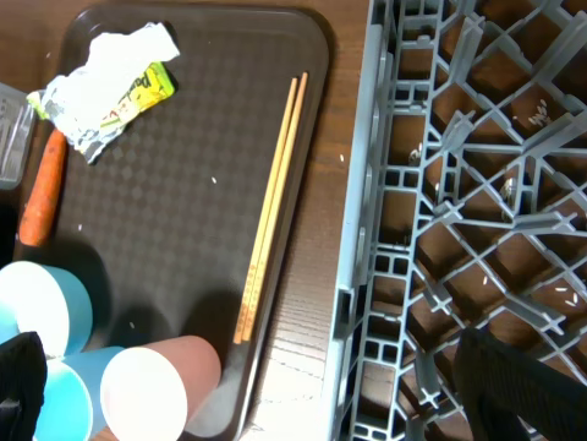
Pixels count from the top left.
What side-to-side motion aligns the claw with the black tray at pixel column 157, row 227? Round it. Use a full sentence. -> Centering the tool tip on the black tray at pixel column 157, row 227 calls for a sideways translation of 10 centimeters to the left.
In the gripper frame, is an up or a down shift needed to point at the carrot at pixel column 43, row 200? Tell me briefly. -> Move down.
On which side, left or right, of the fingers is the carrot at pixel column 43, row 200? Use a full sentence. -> Relative to the end effector, the carrot at pixel column 43, row 200 falls on the left.
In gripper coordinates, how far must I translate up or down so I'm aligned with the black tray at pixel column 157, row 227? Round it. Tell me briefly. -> Move 10 centimeters down.
